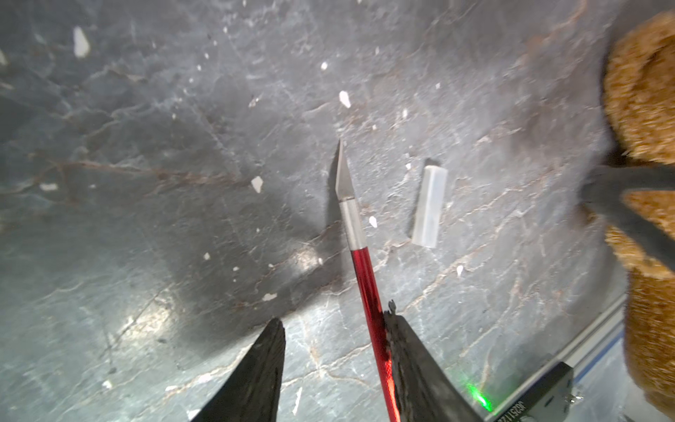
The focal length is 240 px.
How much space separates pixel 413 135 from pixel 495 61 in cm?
6.7

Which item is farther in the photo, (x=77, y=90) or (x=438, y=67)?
(x=438, y=67)

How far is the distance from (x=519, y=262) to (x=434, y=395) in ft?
0.546

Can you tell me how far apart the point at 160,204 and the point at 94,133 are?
26 mm

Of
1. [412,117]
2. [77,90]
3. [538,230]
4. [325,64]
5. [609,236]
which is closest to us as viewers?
[77,90]

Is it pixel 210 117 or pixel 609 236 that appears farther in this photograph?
pixel 609 236

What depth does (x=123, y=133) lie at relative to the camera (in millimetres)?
74

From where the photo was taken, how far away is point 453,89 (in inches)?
4.89

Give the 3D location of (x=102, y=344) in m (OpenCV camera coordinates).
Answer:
(-0.081, 0.046, 0.082)

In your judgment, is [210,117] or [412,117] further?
[412,117]

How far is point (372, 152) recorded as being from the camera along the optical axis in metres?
0.111

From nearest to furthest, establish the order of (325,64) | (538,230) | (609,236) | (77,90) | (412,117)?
(77,90)
(325,64)
(412,117)
(538,230)
(609,236)

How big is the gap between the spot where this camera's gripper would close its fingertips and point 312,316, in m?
0.023

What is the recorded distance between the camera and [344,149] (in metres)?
0.105

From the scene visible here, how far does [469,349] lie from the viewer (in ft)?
0.576

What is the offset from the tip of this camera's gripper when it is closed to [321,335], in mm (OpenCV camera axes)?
(-8, 12, 23)

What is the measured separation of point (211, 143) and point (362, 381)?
0.141m

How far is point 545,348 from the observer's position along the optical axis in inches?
9.06

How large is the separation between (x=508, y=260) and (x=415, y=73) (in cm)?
14.8

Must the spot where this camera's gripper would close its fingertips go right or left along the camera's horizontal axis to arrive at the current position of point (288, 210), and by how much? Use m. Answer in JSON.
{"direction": "left", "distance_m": 0.020}

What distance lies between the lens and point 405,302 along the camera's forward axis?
139mm

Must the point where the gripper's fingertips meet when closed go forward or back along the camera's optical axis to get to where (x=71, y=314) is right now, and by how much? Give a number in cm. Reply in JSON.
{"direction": "back", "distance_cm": 1.8}

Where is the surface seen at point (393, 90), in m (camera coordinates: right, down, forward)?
(0.026, -0.048, 0.110)

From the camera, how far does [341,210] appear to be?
0.355 ft

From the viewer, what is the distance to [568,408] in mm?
251

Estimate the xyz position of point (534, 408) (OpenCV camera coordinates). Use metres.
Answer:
(0.179, 0.175, 0.214)

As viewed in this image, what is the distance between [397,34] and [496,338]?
21.7cm
